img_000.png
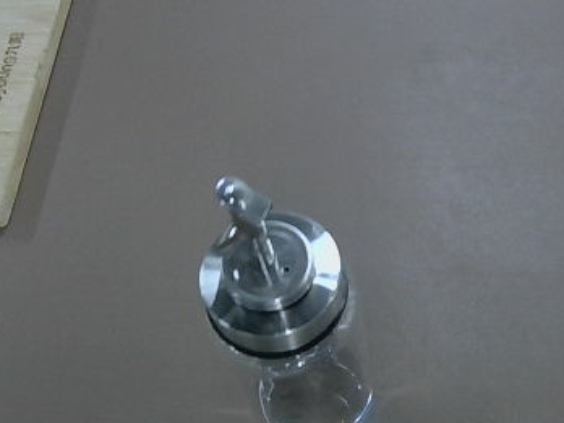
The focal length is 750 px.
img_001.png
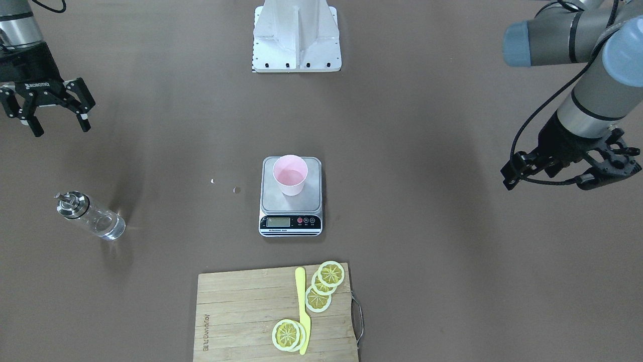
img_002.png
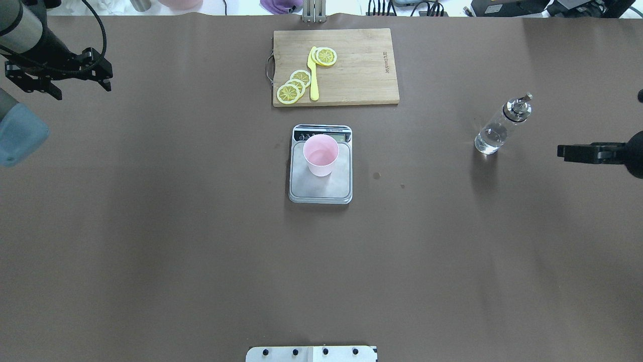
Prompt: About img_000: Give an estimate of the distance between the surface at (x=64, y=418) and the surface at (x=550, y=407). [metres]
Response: 0.267

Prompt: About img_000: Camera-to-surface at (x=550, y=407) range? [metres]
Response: 0.384

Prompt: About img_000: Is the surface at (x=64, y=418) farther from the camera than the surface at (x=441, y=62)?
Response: nope

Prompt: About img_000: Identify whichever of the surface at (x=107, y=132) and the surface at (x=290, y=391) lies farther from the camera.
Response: surface at (x=107, y=132)

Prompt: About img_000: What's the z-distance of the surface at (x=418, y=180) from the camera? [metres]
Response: 0.473

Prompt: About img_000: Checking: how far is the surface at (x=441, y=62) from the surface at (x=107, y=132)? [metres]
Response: 0.235

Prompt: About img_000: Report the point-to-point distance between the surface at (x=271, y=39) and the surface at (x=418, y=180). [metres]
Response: 0.163

